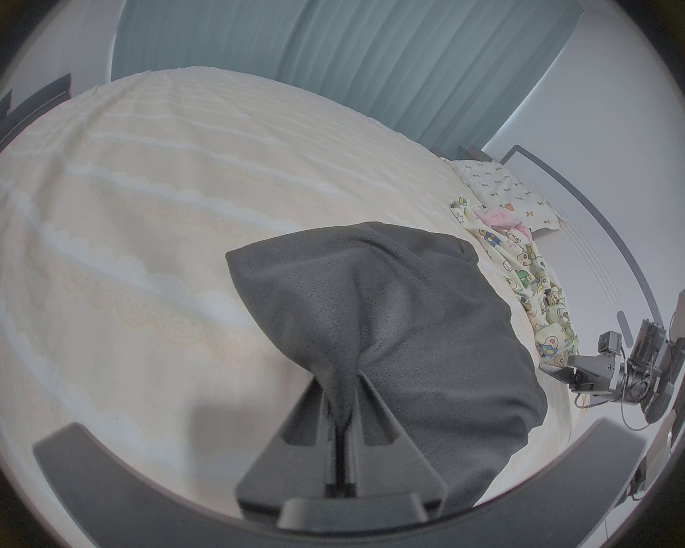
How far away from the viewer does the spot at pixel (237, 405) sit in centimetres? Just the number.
6.9

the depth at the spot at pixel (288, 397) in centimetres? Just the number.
8.1

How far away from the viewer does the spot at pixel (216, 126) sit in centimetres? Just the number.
18.9

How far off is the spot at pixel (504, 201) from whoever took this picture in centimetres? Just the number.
70.4

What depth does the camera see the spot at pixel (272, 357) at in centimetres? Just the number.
8.9

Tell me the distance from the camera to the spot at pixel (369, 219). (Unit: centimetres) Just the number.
20.0

